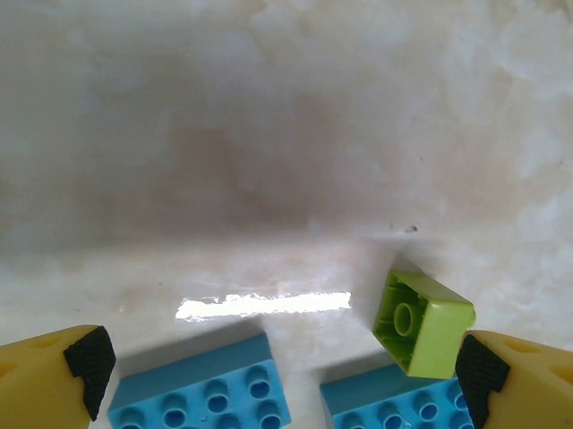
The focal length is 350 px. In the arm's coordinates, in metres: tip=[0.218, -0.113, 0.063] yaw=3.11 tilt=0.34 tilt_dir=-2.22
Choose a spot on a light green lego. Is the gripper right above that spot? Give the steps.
Light green lego: at (423, 324)
Spot straight below the gripper: (257, 277)
Error right in the picture: about 0.055 m
Error up in the picture: about -0.010 m
Picture right, in the arm's axes = (cos(yaw), sin(yaw)) = (cos(3.11), sin(3.11)) = (-1.000, 0.032)
Picture up, in the arm's axes = (-sin(yaw), cos(yaw)) = (-0.032, -1.000)
Move = error right * picture right + error up * picture up = 0.055 * (-1.000, 0.032) + (-0.010) * (-0.032, -1.000) = (-0.055, 0.012) m
Goal = tip + move = (0.218, -0.113) + (-0.055, 0.012) = (0.163, -0.101) m
Length of the move = sqrt((-0.055)^2 + 0.012^2) = 0.056 m
Lined up (within 0.02 m)? 0.056 >= 0.02, so no
